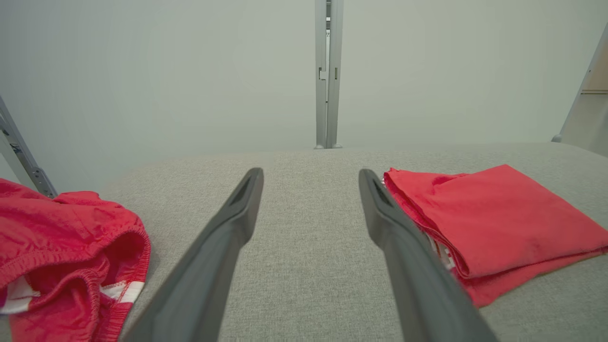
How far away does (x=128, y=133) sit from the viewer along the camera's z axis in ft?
2.52

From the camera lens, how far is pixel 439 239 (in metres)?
0.23

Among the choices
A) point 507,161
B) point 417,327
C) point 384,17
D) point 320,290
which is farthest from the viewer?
point 384,17

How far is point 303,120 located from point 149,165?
480mm

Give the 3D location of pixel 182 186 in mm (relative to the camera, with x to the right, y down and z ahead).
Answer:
(-201, 39, 384)

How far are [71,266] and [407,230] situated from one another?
0.28 m

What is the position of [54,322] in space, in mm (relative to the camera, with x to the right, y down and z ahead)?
(-205, 132, 175)

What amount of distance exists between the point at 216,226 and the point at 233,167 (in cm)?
37.9

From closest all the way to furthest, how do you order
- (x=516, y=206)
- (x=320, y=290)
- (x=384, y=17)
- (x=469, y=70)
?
(x=320, y=290) < (x=516, y=206) < (x=384, y=17) < (x=469, y=70)

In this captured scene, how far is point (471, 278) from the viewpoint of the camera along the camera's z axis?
0.20m

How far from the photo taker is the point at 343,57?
2.352ft

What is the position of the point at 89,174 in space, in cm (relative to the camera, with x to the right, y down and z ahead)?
(-78.1, 4.1, 82.2)

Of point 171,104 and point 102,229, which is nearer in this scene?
point 102,229

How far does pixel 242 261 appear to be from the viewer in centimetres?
24.7

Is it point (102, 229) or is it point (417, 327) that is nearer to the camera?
point (417, 327)

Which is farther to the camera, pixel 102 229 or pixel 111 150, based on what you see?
pixel 111 150

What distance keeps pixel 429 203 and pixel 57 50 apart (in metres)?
1.01

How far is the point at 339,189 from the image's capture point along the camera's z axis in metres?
0.35

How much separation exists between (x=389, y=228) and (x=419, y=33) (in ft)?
2.69

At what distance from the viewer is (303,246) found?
0.859 ft

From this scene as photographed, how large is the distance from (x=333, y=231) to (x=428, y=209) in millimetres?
110

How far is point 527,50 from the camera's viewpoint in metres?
0.74

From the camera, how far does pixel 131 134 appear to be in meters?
0.77
